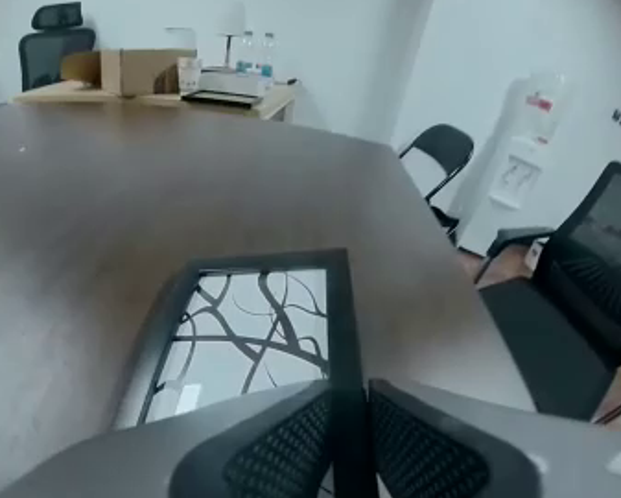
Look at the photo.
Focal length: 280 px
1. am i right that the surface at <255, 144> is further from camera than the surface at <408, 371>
Yes.
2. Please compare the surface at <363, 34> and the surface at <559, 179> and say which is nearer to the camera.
The surface at <363, 34>.
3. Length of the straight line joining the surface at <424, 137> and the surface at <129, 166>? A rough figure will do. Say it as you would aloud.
One thousand two hundred sixty-two millimetres.
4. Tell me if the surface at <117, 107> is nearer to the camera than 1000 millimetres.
Yes.
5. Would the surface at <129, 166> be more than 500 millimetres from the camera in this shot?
No.
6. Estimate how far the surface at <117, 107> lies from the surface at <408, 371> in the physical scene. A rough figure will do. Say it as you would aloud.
Seven hundred thirty millimetres.
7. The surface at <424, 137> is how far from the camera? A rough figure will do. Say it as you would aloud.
One thousand two hundred eleven millimetres.
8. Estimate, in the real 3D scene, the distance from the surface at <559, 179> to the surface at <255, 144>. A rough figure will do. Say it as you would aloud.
Two thousand one hundred seventy millimetres.
